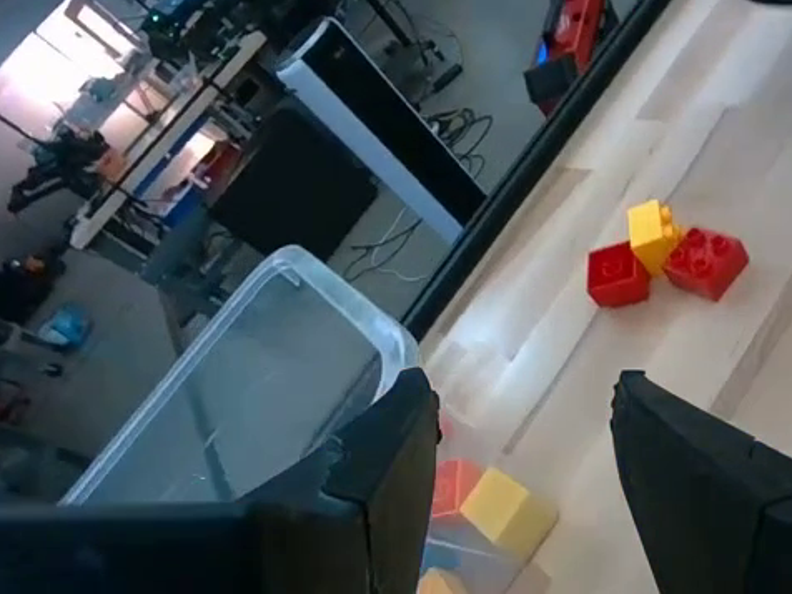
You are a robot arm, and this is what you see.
- Report the point-to-point distance between the small red cube at pixel 618,277 and the small yellow block at pixel 514,518.
- Taking depth into account, the small red cube at pixel 618,277 and the small yellow block at pixel 514,518 are 150 millimeters apart.
- What's your best estimate of how long the small yellow block at pixel 514,518 is?
- Measured end to end, the small yellow block at pixel 514,518 is approximately 44 millimeters.
- Please check if the small yellow block at pixel 514,518's width goes beyond 10 millimeters.
- yes
- The small red cube at pixel 618,277: how wide?
- The width of the small red cube at pixel 618,277 is 36 millimeters.
- What's the camera depth reading for the small red cube at pixel 618,277?
- The distance between the lens and the small red cube at pixel 618,277 is 324 millimeters.
